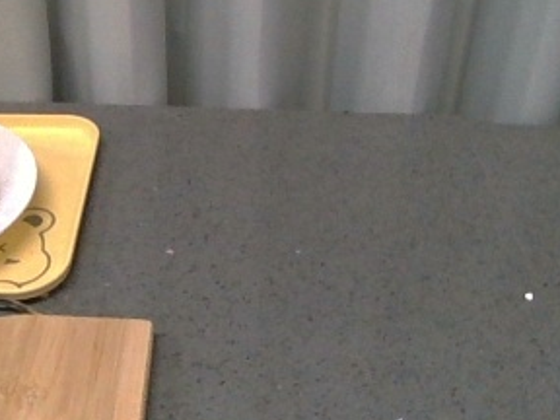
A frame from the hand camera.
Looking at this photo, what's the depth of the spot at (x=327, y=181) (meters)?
It's 0.628 m away.
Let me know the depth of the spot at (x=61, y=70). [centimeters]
71.3 cm or so.
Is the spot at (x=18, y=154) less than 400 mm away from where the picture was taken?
no
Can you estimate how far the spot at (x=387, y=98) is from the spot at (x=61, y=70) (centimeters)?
Close to 30.8 cm.
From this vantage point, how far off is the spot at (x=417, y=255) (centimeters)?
It's 56.0 cm away.
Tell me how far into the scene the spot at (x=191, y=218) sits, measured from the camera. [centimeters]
57.4 cm or so.
